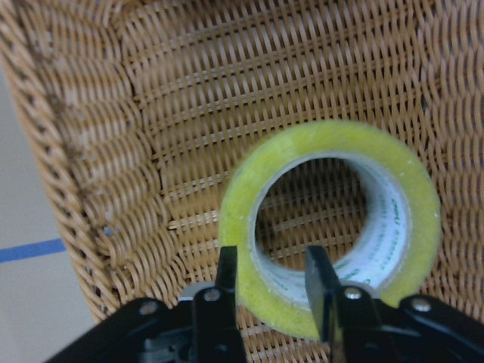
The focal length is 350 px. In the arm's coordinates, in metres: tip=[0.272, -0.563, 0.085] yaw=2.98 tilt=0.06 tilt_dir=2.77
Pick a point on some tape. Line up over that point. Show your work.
Tape: at (390, 259)
Where the gripper would land: (262, 216)
Error right in the image ~ 0.064 m
Error up in the image ~ -0.010 m
Image right, in the arm's axes = (cos(yaw), sin(yaw)) = (cos(2.98), sin(2.98)) = (-0.987, 0.161)
Image up, in the arm's axes = (-sin(yaw), cos(yaw)) = (-0.161, -0.987)
Move = error right * image right + error up * image up = 0.064 * (-0.987, 0.161) + (-0.010) * (-0.161, -0.987) = (-0.062, 0.020) m
Target = tip + move = (0.272, -0.563) + (-0.062, 0.020) = (0.210, -0.543) m
Distance to move = sqrt((-0.062)**2 + 0.020**2) = 0.065 m
Lined up before moving (within 0.02 m)? 0.065 >= 0.02, so no
